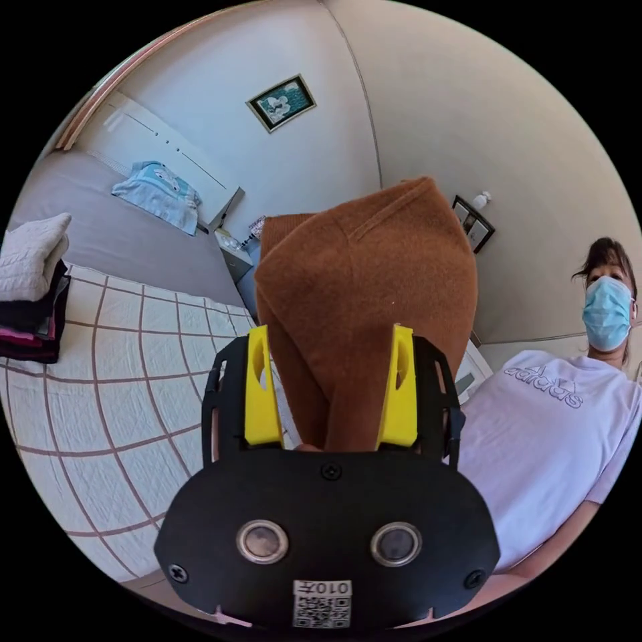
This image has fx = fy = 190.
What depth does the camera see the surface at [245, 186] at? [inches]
70.1 in
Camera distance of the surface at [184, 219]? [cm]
119.8 cm
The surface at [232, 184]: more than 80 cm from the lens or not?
yes
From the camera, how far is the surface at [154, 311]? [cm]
62.9 cm
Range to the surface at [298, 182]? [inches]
85.3 in
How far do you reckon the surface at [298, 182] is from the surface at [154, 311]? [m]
2.522 m
